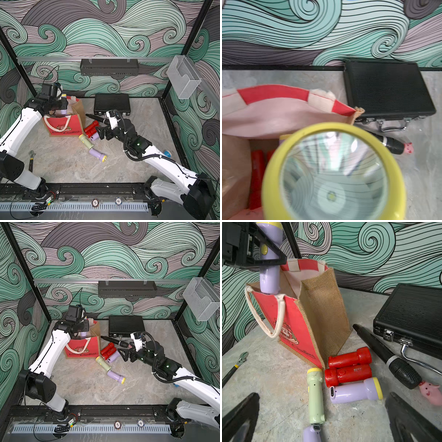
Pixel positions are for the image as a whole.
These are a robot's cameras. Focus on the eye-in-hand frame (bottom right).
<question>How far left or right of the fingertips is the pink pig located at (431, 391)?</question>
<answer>9.2 inches right</answer>
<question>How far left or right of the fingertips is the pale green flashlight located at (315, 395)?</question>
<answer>0.5 inches left</answer>
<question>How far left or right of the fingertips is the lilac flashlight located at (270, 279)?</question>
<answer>4.1 inches left</answer>
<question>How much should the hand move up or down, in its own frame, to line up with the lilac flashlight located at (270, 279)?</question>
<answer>2.1 inches up</answer>
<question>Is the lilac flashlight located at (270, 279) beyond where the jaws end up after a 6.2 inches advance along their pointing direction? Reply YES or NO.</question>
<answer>YES</answer>
